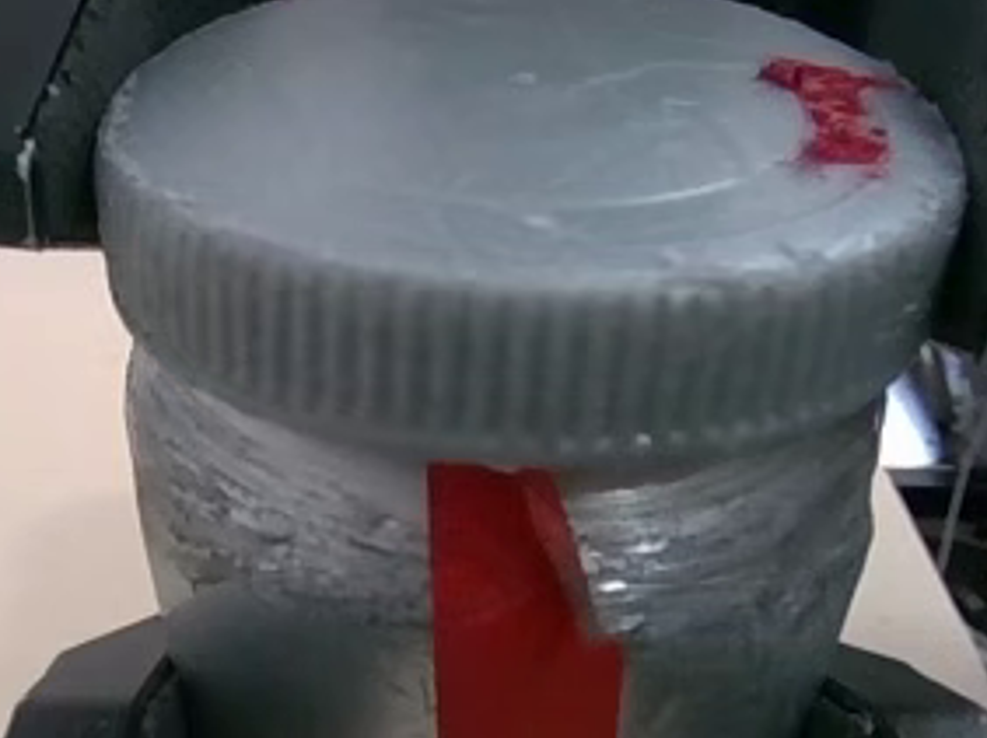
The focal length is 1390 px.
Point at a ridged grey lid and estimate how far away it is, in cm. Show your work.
Pixel: (477, 211)
Edges: (98, 195), (951, 240)
Apparent size = sqrt((951 - 98)^2 + (240 - 195)^2) = 854 px
Real size ≈ 4.4 cm
Distance = focal length * real size / apparent size = 1390 * 4.4 / 854 = 7.2 cm
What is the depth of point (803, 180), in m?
0.070
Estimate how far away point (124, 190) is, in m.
0.070
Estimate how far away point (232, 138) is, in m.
0.073
